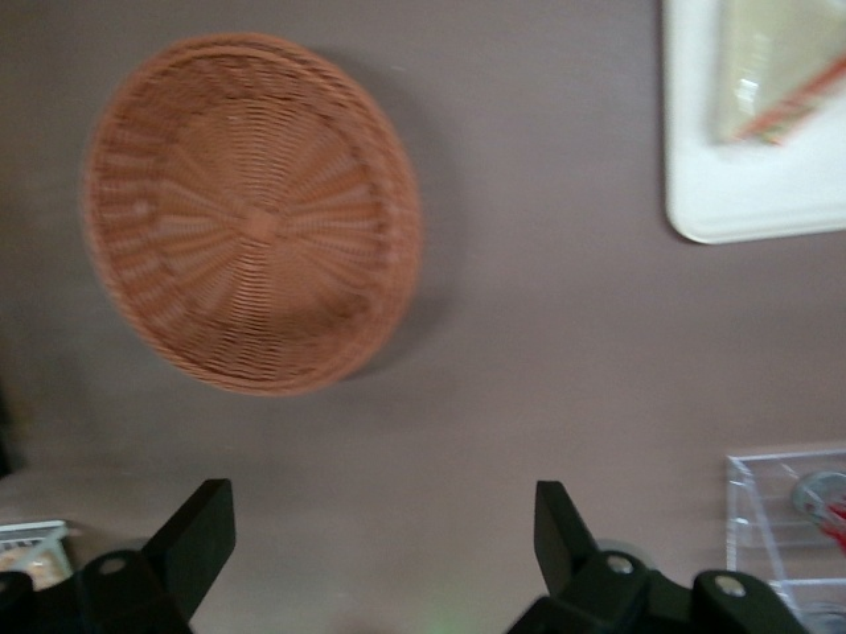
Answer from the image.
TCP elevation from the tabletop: 0.318 m
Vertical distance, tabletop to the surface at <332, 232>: 0.015 m
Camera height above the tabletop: 0.458 m
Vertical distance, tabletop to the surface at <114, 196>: 0.037 m
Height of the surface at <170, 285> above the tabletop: 0.019 m
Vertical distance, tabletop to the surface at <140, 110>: 0.042 m
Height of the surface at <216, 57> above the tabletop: 0.052 m
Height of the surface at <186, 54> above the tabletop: 0.057 m
